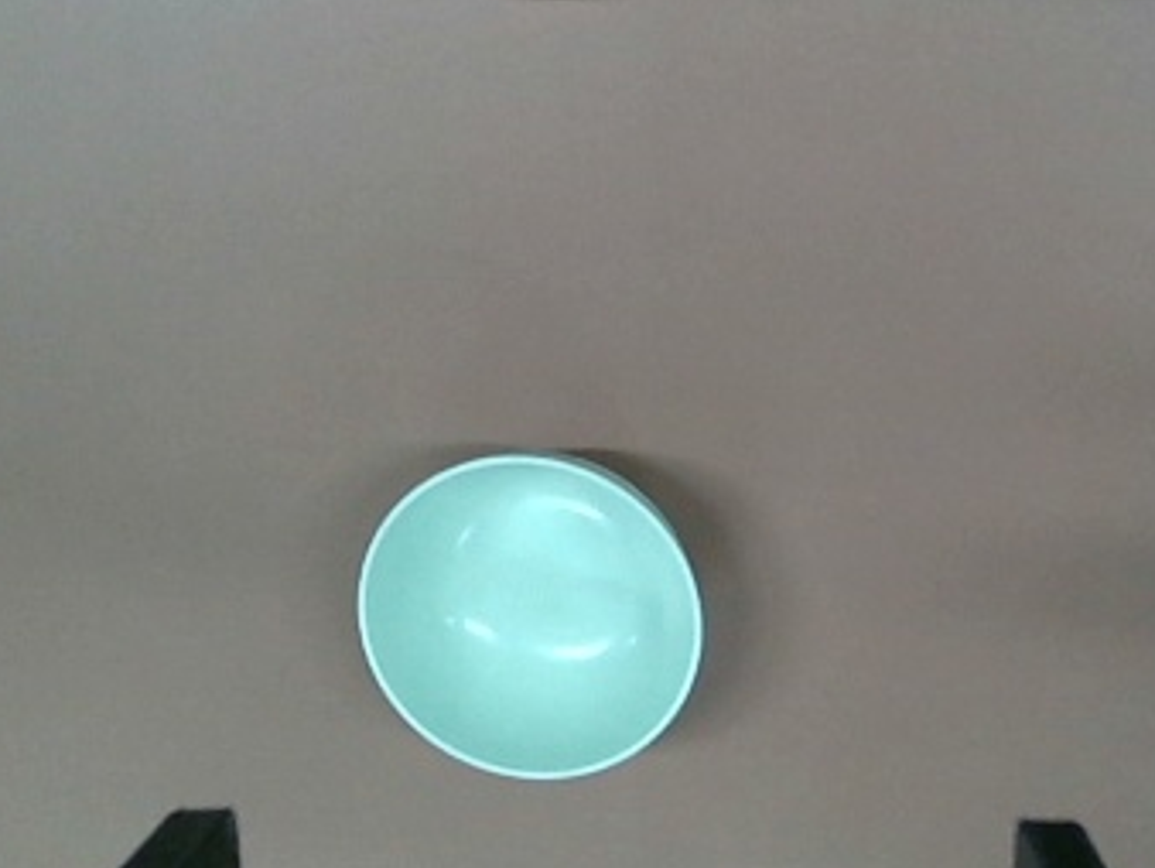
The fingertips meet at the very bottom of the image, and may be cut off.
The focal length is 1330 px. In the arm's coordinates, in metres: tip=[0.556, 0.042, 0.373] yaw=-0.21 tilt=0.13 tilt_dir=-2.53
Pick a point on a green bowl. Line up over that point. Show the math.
Green bowl: at (531, 609)
Where the gripper would land: (770, 321)
Offset right in the picture ≈ -0.101 m
Offset up in the picture ≈ -0.124 m
Picture right, in the arm's axes = (cos(yaw), sin(yaw)) = (cos(-0.21), sin(-0.21)) = (0.978, -0.208)
Picture up, in the arm's axes = (-sin(yaw), cos(yaw)) = (0.208, 0.978)
Move = offset right · picture right + offset up · picture up = -0.101 · (0.978, -0.208) + (-0.124) · (0.208, 0.978) = (-0.125, -0.100) m
Goal = tip + move = (0.556, 0.042) + (-0.125, -0.100) = (0.431, -0.058) m
Length of the move = √((-0.125)² + (-0.100)²) = 0.160 m
Lined up before moving (within 0.02 m)? 0.160 ≥ 0.02, so no
